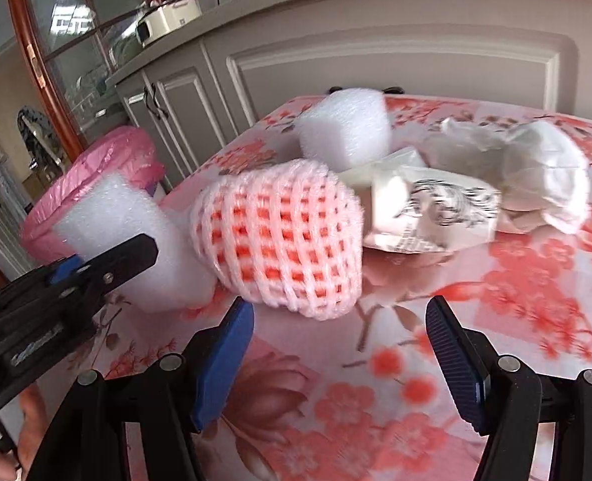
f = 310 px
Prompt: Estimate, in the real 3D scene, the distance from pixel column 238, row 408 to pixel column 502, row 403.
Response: 13.2 centimeters

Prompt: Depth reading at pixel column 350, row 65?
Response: 40.9 centimeters

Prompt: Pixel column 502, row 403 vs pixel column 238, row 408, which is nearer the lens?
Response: pixel column 502, row 403

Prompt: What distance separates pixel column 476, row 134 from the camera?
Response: 17.8 centimeters

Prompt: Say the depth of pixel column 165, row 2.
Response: 88.3 centimeters

